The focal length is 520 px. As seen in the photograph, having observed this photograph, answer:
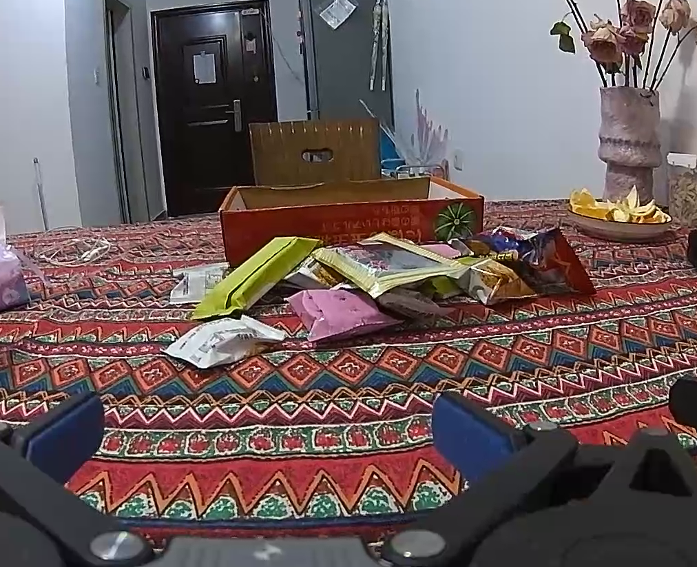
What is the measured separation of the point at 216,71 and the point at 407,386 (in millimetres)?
4948

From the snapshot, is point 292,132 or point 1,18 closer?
point 292,132

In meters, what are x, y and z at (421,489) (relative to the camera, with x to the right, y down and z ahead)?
(0.038, 0.101, 0.240)

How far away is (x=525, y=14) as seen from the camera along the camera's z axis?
1.399 metres

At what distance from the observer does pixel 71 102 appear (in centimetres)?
261.0

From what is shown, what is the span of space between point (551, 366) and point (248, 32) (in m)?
5.008

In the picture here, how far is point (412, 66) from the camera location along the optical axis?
272.6cm

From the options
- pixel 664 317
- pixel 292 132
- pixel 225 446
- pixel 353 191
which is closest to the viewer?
pixel 225 446

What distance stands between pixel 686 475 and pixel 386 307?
36.6 cm

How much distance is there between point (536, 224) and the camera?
80.4 centimetres

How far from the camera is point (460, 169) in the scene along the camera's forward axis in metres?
2.202

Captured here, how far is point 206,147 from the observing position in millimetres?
4817

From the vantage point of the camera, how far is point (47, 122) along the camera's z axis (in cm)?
254.9

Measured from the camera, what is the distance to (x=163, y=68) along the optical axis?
451.3 cm

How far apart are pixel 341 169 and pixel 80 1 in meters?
2.455

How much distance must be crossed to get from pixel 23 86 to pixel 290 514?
3.174 metres

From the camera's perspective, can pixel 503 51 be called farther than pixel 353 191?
Yes

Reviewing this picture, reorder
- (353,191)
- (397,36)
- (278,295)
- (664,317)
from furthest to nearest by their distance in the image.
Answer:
1. (397,36)
2. (353,191)
3. (278,295)
4. (664,317)

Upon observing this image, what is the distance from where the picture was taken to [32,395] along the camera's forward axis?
31.6 cm

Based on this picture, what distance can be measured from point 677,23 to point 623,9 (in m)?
0.130

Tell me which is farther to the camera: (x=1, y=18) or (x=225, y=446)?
(x=1, y=18)

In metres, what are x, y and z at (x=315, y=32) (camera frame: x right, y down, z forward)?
(-0.176, -1.636, 3.081)

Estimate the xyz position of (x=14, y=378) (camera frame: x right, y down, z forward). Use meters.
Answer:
(-0.255, 0.077, 0.333)
